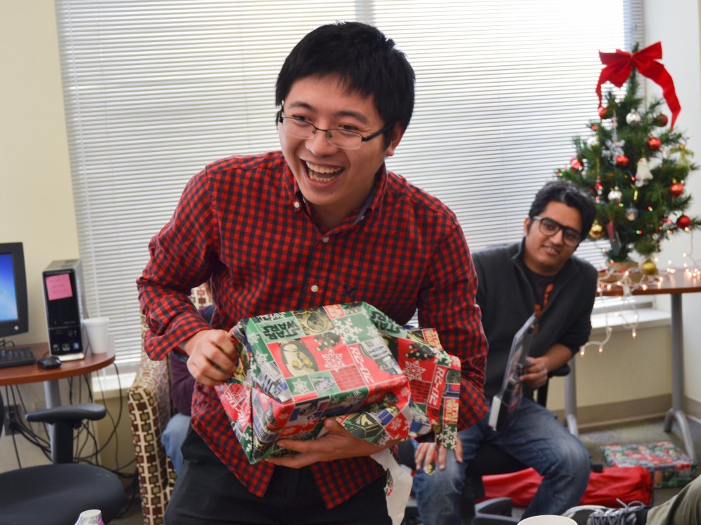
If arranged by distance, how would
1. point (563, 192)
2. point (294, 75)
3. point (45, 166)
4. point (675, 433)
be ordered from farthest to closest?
1. point (675, 433)
2. point (45, 166)
3. point (563, 192)
4. point (294, 75)

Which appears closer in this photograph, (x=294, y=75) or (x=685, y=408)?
(x=294, y=75)

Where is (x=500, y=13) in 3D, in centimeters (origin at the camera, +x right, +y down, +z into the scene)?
(77, -128, 409)

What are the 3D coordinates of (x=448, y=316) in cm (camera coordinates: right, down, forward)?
(18, 10, 145)

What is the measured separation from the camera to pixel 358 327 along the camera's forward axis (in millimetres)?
1270

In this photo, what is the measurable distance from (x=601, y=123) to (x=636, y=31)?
1.03 metres

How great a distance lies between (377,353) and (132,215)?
2.66 meters

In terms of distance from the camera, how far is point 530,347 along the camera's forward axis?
9.06 ft

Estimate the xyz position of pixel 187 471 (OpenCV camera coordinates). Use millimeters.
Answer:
(-295, 379, 1449)

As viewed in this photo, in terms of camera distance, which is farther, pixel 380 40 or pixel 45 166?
pixel 45 166

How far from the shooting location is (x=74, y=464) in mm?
2438

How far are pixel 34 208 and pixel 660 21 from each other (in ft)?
10.6

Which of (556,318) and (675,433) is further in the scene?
(675,433)

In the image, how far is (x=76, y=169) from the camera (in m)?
3.59

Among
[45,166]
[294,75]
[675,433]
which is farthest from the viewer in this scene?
[675,433]

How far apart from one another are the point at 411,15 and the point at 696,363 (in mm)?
2288

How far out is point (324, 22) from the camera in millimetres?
3866

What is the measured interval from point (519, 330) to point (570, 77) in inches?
80.9

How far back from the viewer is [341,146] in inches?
51.0

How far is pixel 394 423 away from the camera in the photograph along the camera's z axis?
3.98ft

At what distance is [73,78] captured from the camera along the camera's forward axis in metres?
3.55

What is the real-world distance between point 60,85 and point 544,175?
244cm

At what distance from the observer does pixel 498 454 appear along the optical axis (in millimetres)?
2571
